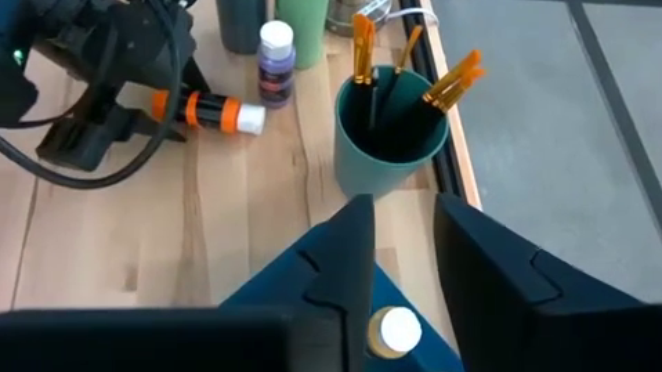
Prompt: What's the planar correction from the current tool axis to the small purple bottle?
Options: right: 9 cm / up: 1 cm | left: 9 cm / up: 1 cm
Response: left: 9 cm / up: 1 cm

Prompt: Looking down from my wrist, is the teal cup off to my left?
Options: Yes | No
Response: Yes

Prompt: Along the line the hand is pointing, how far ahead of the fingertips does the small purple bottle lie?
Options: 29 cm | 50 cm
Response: 29 cm

